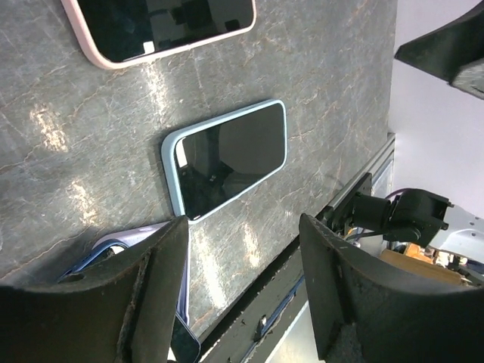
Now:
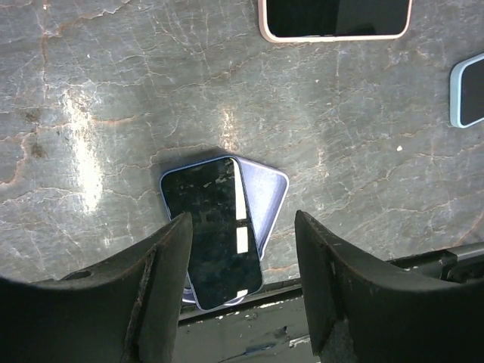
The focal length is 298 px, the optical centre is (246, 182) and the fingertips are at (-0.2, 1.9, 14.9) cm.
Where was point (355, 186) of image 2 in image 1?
[250, 194]
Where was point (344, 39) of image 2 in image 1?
[199, 45]
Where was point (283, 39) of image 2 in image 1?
[126, 63]
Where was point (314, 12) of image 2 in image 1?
[157, 19]
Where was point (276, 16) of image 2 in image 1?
[105, 32]
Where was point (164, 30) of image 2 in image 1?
out of view
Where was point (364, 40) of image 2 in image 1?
[218, 40]
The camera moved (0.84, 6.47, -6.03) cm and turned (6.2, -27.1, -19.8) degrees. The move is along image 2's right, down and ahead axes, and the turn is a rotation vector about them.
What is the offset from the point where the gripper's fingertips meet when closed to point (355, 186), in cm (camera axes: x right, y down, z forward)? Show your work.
Match in image 1: (250, 194)
Lens distortion: small
Corrected for the turn = (250, 194) rotated by (-6.2, 27.1, 19.8) degrees = (390, 258)
Disparity in y = 258 - 186 = 72 px
Pixels from centre = 258 - 182 = 76 px
Depth = (focal length * move down - pixels from centre * move ahead) / disparity = (298 * 6.47 - 76 * (-6.03)) / 72 = (1928.06 - (-458.28)) / 72 = 2386.34 / 72 = 33.1 cm
Right of the camera ≈ 12.3 cm
Down from the camera ≈ 0.4 cm
From the fingertips = (right, down, depth) - fingertips = (12.3, 0.4, 33.1) - (-0.2, 1.9, 14.9) = (12.5, -1.5, 18.2) cm
Would the fingertips close on that exact spot? no
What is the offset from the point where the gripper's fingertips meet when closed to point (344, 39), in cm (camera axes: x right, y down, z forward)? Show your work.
Match in image 1: (199, 45)
Lens distortion: small
Corrected for the turn = (199, 45) rotated by (-6.2, 27.1, 19.8) degrees = (386, 91)
Disparity in y = 91 - 39 = 52 px
Pixels from centre = 91 - 182 = -91 px
Depth = (focal length * move down - pixels from centre * move ahead) / disparity = (298 * 6.47 - (-91) * (-6.03)) / 52 = (1928.06 - 548.73) / 52 = 1379.33 / 52 = 26.5 cm
Right of the camera ≈ 8.8 cm
Down from the camera ≈ -12.9 cm
From the fingertips = (right, down, depth) - fingertips = (8.8, -12.9, 26.5) - (-0.2, 1.9, 14.9) = (9.0, -14.8, 11.6) cm
Would the fingertips close on that exact spot? no
